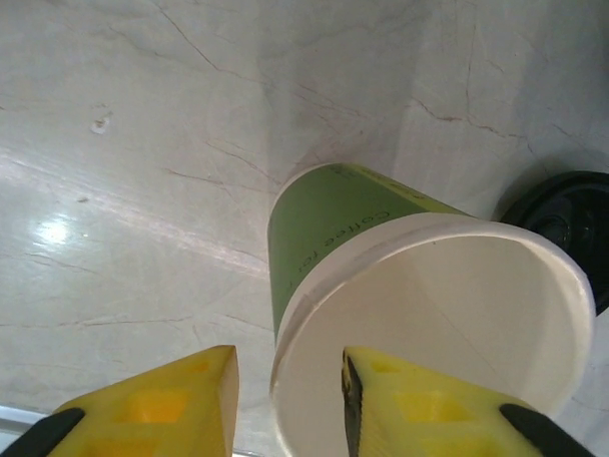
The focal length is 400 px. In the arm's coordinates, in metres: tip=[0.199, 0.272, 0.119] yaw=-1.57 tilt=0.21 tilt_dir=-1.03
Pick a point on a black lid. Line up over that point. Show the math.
Black lid: at (565, 208)
Spot straight below the gripper: (289, 365)
Error right in the picture: about 0.169 m
Error up in the picture: about -0.004 m
Picture right, in the arm's axes = (cos(yaw), sin(yaw)) = (cos(-1.57), sin(-1.57)) = (0.001, -1.000)
Picture up, in the arm's axes = (-sin(yaw), cos(yaw)) = (1.000, 0.001)
Move = error right * picture right + error up * picture up = 0.169 * (0.001, -1.000) + (-0.004) * (1.000, 0.001) = (-0.004, -0.169) m
New position = tip + move = (0.199, 0.272) + (-0.004, -0.169) = (0.195, 0.103) m
Length of the move = sqrt((-0.004)^2 + (-0.169)^2) = 0.169 m
Lined up before moving (within 0.02 m)? 0.169 >= 0.02, so no
